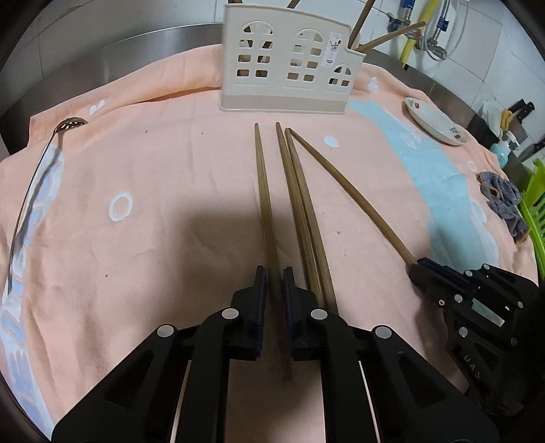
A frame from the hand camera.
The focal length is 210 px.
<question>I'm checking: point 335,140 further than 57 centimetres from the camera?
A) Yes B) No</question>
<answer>B</answer>
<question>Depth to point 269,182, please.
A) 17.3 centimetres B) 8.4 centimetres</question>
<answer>A</answer>
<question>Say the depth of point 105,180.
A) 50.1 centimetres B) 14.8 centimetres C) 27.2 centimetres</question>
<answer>B</answer>
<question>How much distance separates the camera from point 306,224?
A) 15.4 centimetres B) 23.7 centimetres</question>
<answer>A</answer>
